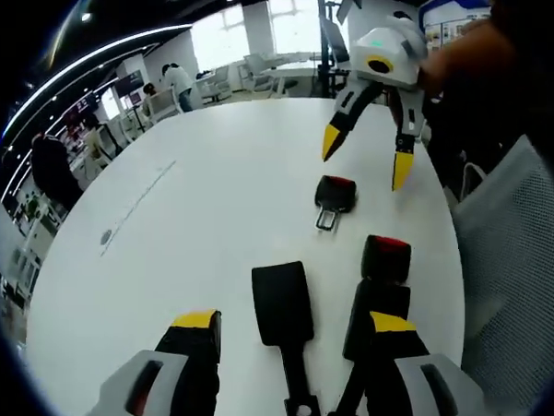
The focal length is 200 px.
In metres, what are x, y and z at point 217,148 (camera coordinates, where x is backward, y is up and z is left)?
(-0.432, 0.141, 0.142)

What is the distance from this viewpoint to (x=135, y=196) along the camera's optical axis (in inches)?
14.22

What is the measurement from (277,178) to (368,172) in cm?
15.4

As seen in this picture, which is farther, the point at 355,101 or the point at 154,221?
the point at 154,221

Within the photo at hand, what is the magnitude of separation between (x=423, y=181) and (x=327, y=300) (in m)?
0.271

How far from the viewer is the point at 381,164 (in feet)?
1.037

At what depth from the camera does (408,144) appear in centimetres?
18.5

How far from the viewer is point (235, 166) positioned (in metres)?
0.363

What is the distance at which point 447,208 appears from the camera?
0.227m

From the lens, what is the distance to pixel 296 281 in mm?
171

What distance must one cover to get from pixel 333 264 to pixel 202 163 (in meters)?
0.332

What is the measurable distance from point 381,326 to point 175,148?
0.587 metres

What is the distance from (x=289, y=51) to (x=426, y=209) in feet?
13.098

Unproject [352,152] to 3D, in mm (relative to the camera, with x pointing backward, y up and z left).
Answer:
(-349, 109, -144)

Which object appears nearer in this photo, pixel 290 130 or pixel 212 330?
pixel 212 330

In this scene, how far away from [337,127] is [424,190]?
186 millimetres

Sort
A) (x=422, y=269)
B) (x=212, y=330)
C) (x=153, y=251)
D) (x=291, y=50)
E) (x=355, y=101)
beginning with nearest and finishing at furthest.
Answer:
(x=212, y=330)
(x=422, y=269)
(x=355, y=101)
(x=153, y=251)
(x=291, y=50)

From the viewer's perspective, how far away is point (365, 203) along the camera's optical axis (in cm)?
25.8

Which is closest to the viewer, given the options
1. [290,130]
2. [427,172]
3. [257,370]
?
[257,370]

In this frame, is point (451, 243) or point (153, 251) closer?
point (451, 243)

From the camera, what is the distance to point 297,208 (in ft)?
0.884

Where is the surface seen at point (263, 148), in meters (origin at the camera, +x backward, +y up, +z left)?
(-0.397, 0.125, 0.030)

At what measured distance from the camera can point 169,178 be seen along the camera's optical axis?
0.380 m
